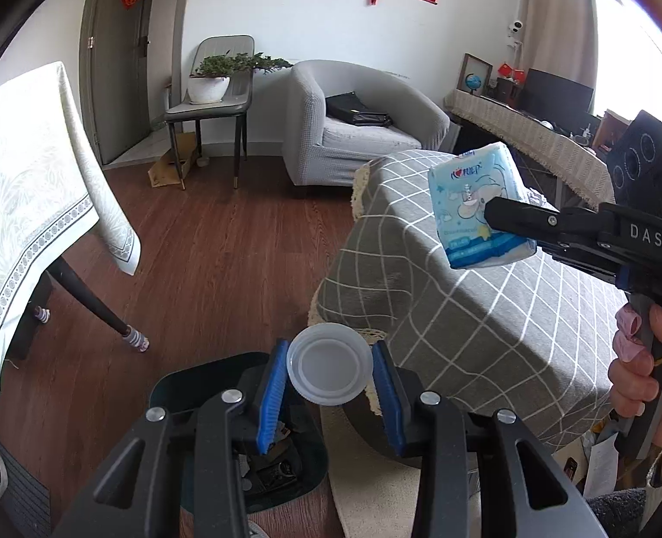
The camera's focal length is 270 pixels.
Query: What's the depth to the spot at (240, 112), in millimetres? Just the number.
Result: 1005
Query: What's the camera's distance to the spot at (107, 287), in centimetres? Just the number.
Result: 70.7
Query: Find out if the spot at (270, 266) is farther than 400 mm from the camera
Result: Yes.
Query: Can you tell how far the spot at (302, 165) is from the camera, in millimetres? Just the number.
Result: 1053
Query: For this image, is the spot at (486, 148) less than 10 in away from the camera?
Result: Yes.
